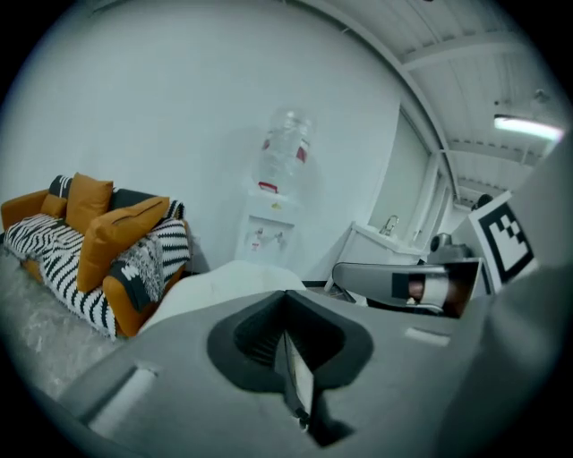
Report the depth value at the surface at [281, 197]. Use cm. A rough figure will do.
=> 67
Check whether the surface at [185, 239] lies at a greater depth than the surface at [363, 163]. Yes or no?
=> no
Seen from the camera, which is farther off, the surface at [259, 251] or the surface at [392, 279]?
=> surface at [259, 251]
